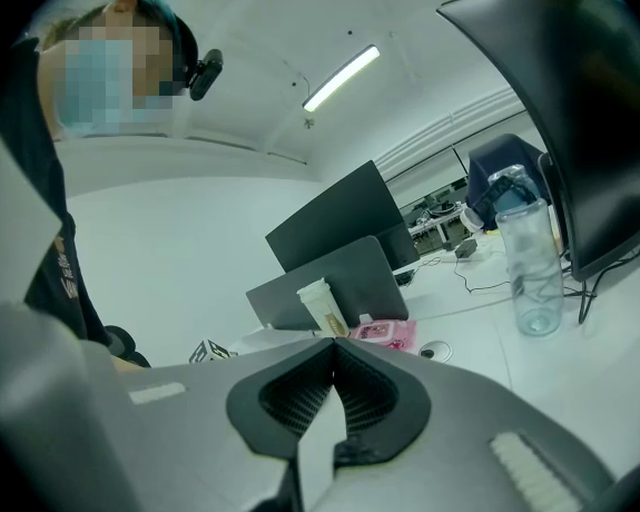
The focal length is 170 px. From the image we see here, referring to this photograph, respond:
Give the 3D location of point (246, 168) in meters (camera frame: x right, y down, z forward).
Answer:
(-1.163, -1.353, 2.372)

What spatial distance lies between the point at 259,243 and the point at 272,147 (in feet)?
6.638

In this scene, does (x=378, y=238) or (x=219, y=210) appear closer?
(x=378, y=238)

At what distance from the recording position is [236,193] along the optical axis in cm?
210.0

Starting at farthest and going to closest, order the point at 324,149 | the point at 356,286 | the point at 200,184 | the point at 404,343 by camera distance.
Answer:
the point at 324,149 > the point at 200,184 > the point at 356,286 > the point at 404,343

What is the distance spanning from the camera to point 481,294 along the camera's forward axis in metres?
0.307

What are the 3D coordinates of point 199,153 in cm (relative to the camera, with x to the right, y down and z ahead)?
(-171.0, -142.5, 189.5)

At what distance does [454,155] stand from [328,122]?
2.422 metres

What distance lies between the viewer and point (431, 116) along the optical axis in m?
1.863

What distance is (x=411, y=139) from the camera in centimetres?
221.4

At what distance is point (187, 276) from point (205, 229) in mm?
546

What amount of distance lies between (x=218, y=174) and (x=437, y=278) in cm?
263.2

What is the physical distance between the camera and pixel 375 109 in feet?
7.629

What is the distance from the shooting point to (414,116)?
2020 millimetres

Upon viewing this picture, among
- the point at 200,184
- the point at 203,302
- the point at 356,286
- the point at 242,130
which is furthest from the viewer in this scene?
the point at 242,130

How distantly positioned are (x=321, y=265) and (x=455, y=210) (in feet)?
8.236

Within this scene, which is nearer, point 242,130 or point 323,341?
point 323,341

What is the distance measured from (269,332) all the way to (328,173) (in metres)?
3.362

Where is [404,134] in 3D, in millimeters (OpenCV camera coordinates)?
(1377, -2057, 2238)

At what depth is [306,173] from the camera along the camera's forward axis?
11.314 ft

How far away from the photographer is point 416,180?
2.798m

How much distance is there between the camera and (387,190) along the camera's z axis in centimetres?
47.4
